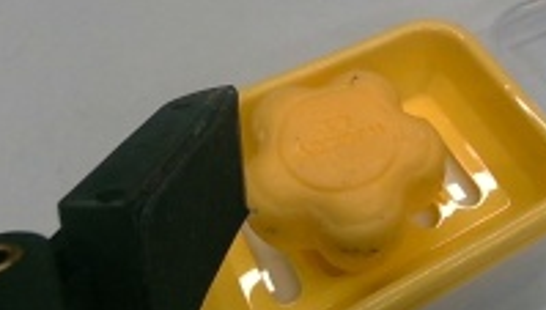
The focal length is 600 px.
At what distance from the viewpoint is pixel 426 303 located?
16.6cm

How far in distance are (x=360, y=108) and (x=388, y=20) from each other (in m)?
0.10

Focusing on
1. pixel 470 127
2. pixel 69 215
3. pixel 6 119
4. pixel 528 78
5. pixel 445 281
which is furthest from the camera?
pixel 6 119

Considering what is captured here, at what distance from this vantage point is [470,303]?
19.4 centimetres

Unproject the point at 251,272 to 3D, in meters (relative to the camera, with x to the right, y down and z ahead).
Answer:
(-0.006, 0.038, 0.205)

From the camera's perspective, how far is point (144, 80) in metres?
0.26

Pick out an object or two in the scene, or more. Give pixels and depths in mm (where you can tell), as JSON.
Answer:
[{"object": "yellow soap dish", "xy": [519, 215]}, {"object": "orange flower-shaped soap", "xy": [344, 160], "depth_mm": 176}]

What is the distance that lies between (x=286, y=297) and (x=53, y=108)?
12.9cm

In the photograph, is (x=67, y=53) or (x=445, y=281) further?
(x=67, y=53)

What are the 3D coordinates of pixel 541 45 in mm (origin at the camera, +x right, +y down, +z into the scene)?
(120, -48, 247)

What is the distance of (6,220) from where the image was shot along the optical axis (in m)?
0.24

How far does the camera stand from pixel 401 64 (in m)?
0.22

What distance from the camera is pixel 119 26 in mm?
285

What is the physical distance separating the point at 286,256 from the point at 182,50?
112 mm

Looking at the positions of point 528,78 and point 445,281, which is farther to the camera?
point 528,78

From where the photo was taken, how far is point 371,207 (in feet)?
0.55

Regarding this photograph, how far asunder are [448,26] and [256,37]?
0.304ft

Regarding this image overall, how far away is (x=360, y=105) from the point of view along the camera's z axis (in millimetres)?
187
